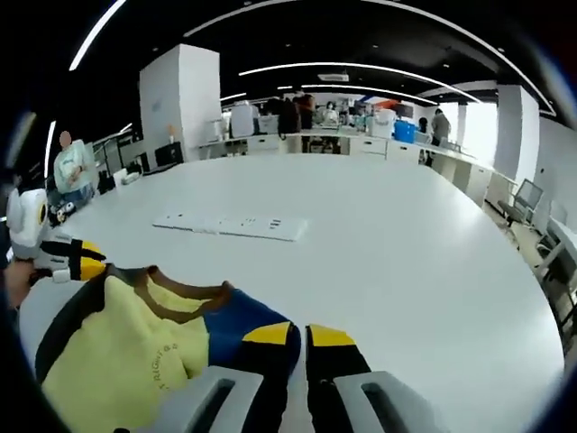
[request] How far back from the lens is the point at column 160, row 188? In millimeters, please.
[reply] Roughly 520 mm.
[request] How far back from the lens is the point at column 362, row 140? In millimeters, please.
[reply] Looks like 1727 mm.
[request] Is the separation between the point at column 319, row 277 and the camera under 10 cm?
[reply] no
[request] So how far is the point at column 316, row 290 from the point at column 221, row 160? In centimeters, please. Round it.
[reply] Around 79 cm.
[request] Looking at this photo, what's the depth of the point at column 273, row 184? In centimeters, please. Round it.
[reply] Looks like 42 cm.
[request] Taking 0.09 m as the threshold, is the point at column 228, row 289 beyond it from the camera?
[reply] yes
